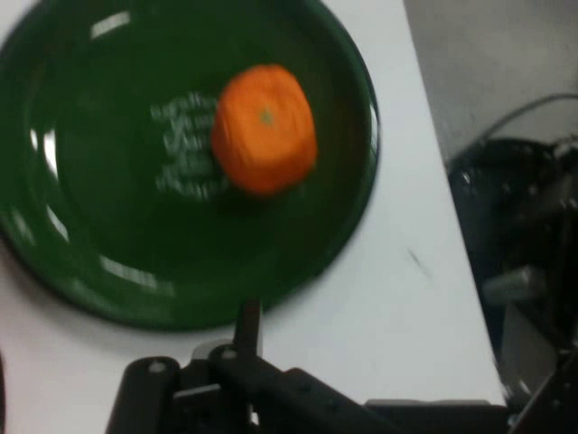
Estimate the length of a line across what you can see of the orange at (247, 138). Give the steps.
Real size: about 6.3 cm
Opposite edges: (214, 155), (310, 107)
Apparent size = sqrt((310 - 214)^2 + (155 - 107)^2) = 107 px
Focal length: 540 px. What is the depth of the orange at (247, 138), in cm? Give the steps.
Distance from the camera = focal length * real size / apparent size = 540 * 6.3 / 107 = 31.8 cm
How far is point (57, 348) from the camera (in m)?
0.303
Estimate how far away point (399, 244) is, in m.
0.357
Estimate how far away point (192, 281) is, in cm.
31.6
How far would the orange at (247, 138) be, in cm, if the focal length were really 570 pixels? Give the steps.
Distance from the camera = focal length * real size / apparent size = 570 * 6.3 / 107 = 33.6 cm
